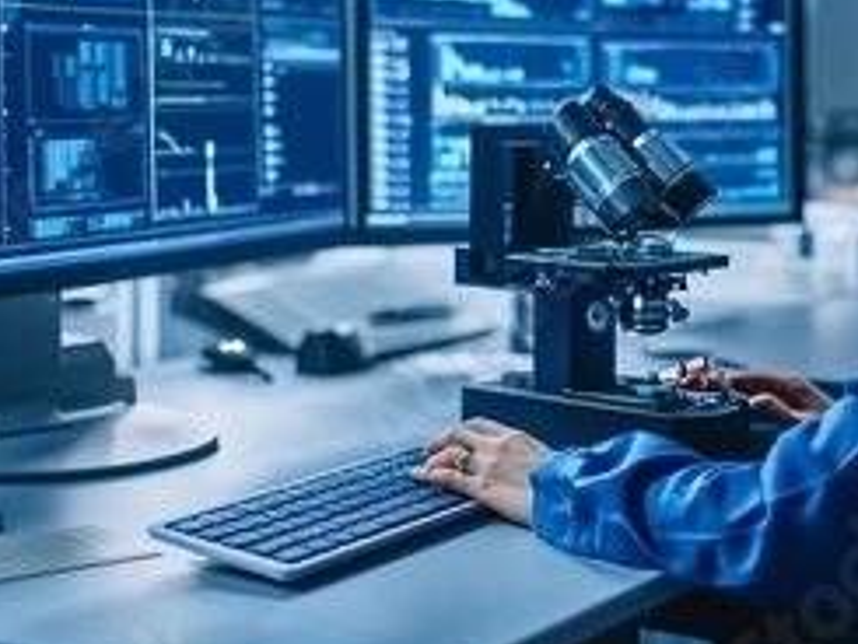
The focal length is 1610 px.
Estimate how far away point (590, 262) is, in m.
1.305
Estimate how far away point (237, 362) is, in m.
1.789
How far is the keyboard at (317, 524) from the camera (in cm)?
110.2
